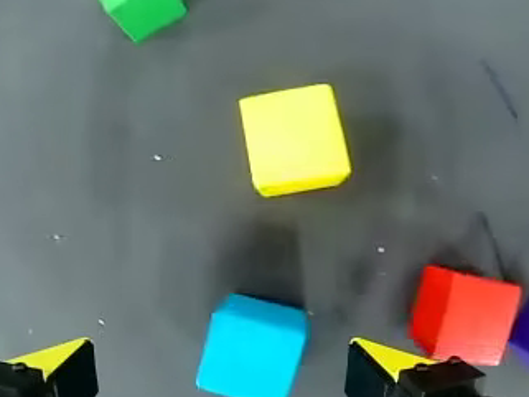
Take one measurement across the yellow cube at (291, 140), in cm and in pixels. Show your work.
Actual size ≈ 3.1 cm
Endpoints: (245, 149), (343, 132)
Apparent size = √((343 − 245)² + (149 − 132)²) = 99 px
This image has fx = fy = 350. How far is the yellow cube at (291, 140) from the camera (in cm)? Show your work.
Distance from the camera = focal length × actual size ÷ apparent size = 350 × 3.1 ÷ 99 = 11.0 cm
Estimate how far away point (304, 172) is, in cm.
10.3
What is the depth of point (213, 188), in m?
0.140
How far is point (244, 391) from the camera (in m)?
0.104
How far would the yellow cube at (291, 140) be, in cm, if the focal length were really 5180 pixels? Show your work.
Distance from the camera = focal length × actual size ÷ apparent size = 5180 × 3.1 ÷ 99 = 162.2 cm
